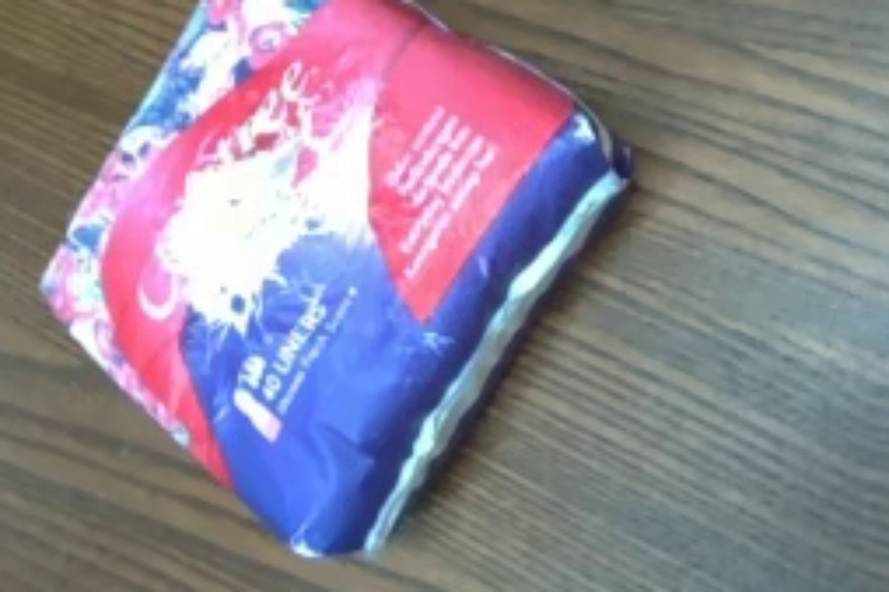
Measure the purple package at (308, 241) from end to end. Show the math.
Actual size ≈ 13.2 cm
Edge pixels: (175, 436), (452, 32)
Size in the image = √((452 − 175)² + (436 − 32)²) = 490 px
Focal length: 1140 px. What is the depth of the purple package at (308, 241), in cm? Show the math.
Depth = focal length × actual size / size in the image = 1140 × 13.2 / 490 = 30.7 cm
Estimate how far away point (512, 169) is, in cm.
27.0
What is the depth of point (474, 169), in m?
0.27
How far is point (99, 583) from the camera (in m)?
0.38
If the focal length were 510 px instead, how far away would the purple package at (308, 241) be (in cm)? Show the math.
Depth = focal length × actual size / size in the image = 510 × 13.2 / 490 = 13.7 cm
